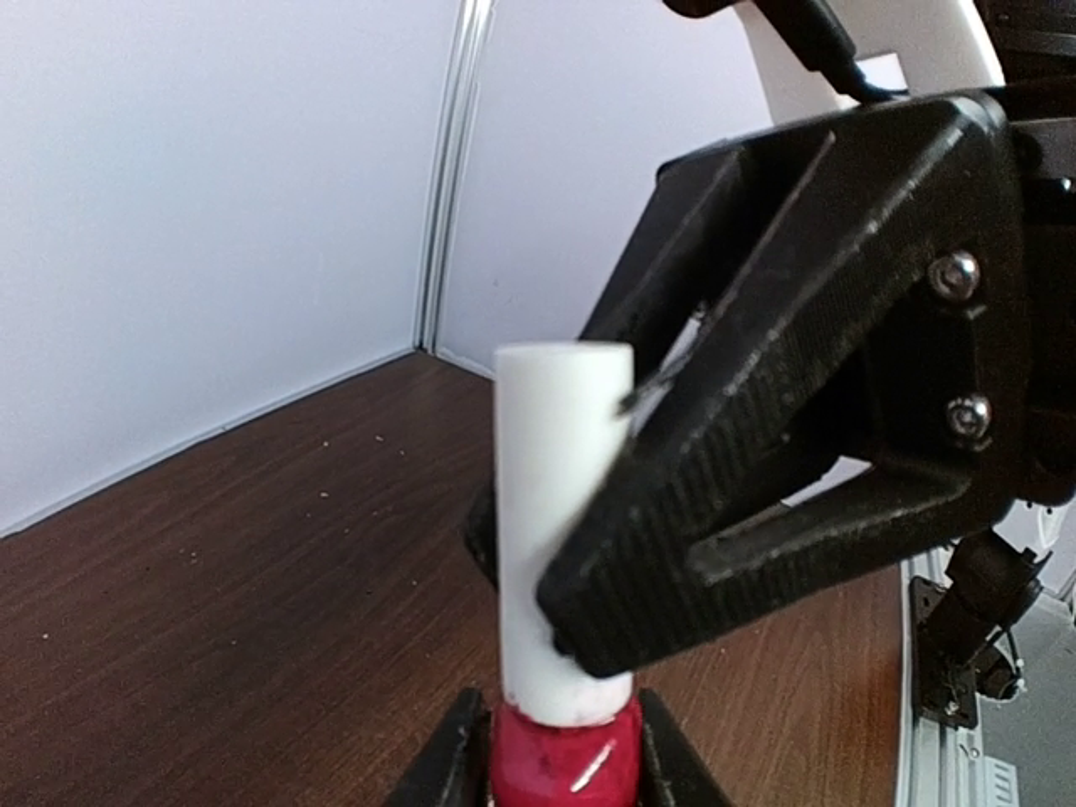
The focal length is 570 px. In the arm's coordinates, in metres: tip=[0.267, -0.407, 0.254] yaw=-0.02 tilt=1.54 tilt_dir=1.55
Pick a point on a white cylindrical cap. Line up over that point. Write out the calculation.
White cylindrical cap: at (562, 427)
Spot straight below the gripper: (559, 714)
Gap right in the image ≈ -0.010 m
Gap up in the image ≈ -0.010 m (measured parallel to the ground, though from here the point appears above the landing spot)
Image right, in the arm's axes = (cos(yaw), sin(yaw)) = (cos(-0.02), sin(-0.02)) = (1.000, -0.020)
Image up, in the arm's axes = (-sin(yaw), cos(yaw)) = (0.020, 1.000)
Move = gap right * image right + gap up * image up = -0.010 * (1.000, -0.020) + (-0.010) * (0.020, 1.000) = (-0.010, -0.010) m
Goal = tip + move = (0.267, -0.407) + (-0.010, -0.010) = (0.257, -0.417) m
Distance to move = sqrt((-0.010)^2 + (-0.010)^2) = 0.014 m
Lined up to begin with (within 0.02 m)? 0.014 < 0.02, so yes
